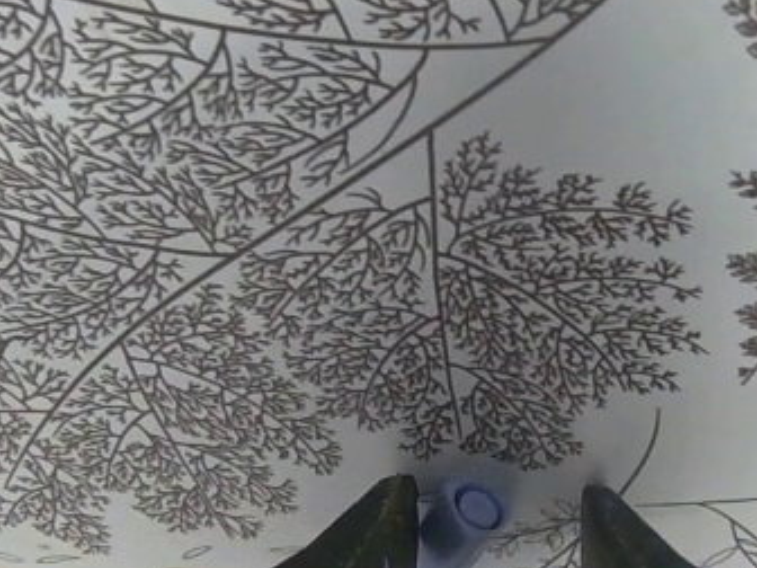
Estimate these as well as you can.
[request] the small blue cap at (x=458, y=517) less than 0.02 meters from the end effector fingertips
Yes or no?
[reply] Yes.
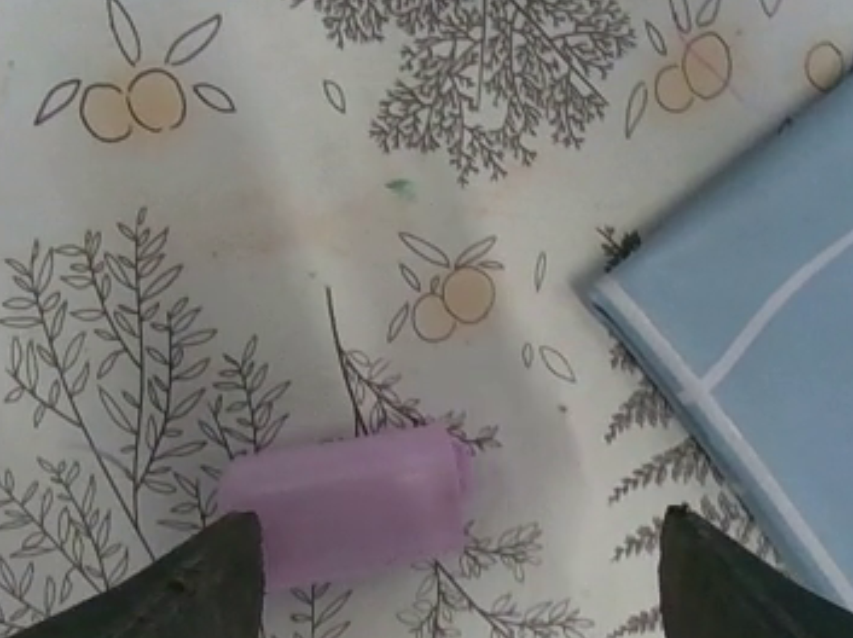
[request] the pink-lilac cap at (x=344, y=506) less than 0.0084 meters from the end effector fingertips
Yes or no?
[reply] No.
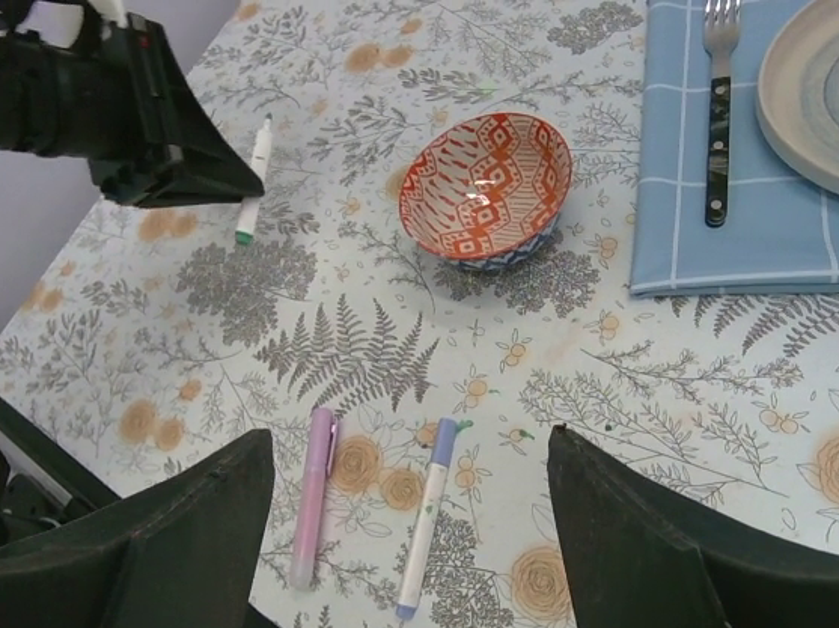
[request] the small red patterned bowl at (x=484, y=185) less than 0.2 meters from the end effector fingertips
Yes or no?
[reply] No.
